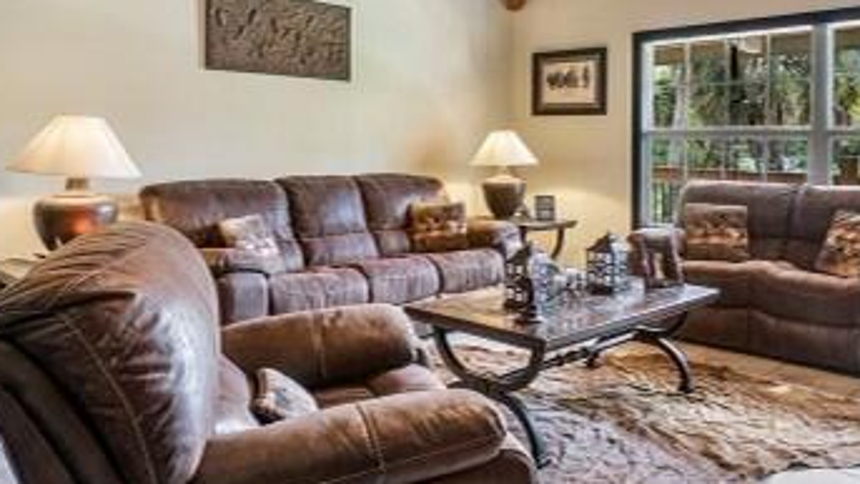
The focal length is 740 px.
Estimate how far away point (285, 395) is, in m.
1.89
